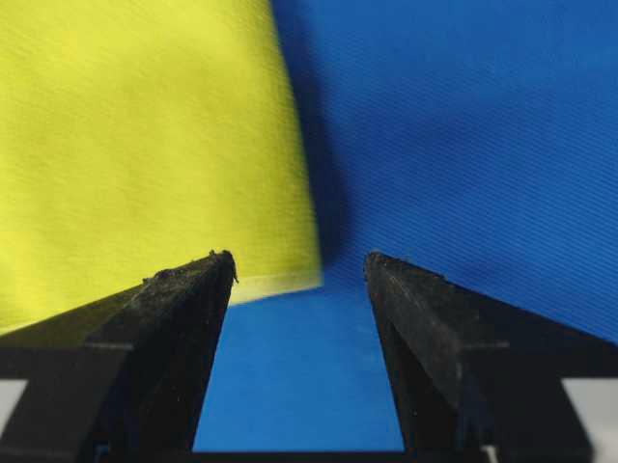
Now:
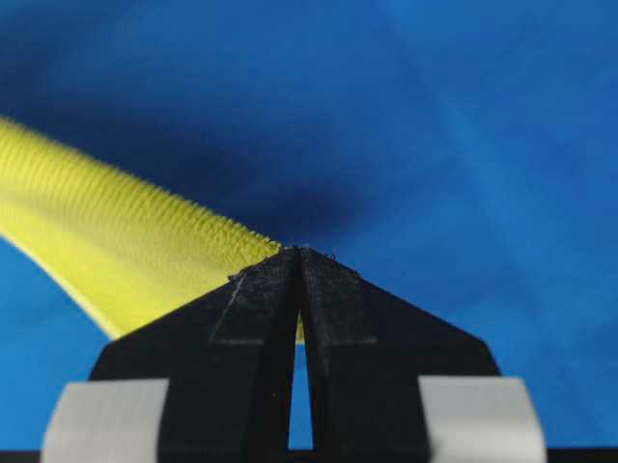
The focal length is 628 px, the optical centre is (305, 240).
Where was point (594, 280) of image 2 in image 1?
out of view
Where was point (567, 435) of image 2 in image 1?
out of view
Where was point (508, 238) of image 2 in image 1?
out of view
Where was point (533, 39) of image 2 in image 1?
out of view
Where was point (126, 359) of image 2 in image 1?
on the gripper
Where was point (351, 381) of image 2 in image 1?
on the gripper
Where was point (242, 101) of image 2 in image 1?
out of view
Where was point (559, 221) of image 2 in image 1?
out of view
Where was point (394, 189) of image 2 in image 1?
out of view
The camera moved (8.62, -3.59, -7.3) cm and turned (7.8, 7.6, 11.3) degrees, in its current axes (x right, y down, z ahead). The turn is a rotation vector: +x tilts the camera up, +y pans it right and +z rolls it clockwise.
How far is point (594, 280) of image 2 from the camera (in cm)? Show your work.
Match in image 1: out of view, so can't triangulate
Depth ≈ 28.7 cm
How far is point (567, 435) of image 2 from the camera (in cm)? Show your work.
Match in image 1: out of view, so can't triangulate
Depth ≈ 27.9 cm
